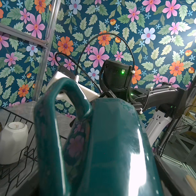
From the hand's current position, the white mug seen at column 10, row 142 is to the left.
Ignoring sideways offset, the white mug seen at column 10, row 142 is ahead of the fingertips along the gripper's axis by 19.2 centimeters.
